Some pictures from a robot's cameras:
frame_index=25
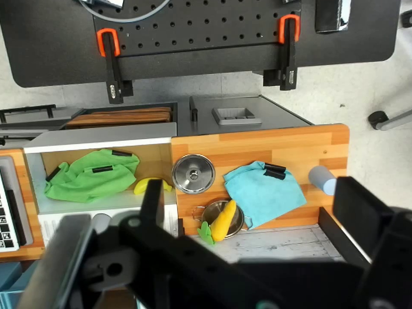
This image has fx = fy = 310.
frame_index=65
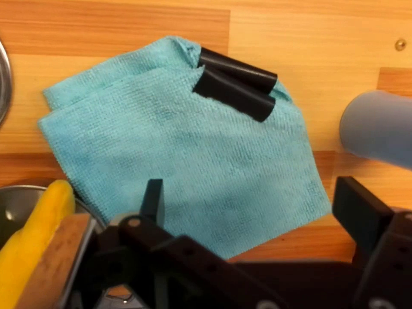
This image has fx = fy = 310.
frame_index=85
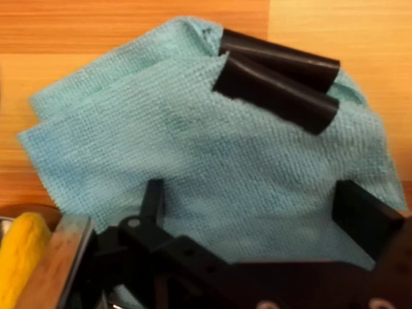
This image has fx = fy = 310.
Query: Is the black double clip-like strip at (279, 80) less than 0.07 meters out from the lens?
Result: no
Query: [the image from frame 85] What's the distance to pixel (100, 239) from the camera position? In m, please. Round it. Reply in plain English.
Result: Maybe 0.11 meters.
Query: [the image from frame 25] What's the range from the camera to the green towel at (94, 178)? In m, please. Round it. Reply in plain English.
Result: The camera is 0.80 meters from the green towel at (94, 178).
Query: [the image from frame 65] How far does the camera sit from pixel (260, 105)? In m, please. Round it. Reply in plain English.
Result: Looks like 0.21 meters.
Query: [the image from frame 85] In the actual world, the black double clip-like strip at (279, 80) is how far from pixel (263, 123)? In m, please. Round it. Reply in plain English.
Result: Estimated: 0.02 meters.
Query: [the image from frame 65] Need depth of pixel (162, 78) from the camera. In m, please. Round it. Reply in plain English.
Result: Estimated at 0.20 meters.
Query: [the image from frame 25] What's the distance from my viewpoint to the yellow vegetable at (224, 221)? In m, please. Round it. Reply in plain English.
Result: Approximately 0.72 meters.
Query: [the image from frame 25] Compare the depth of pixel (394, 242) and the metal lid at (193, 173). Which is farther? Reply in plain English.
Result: The metal lid at (193, 173), it's more distant.
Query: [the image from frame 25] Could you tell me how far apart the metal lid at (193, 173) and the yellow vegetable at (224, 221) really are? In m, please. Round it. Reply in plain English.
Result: Straight line: 0.13 meters.
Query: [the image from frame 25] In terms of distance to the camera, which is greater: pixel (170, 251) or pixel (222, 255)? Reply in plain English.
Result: My answer is pixel (222, 255).
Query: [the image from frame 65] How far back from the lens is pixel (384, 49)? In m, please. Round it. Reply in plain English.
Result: It's about 0.24 meters away.
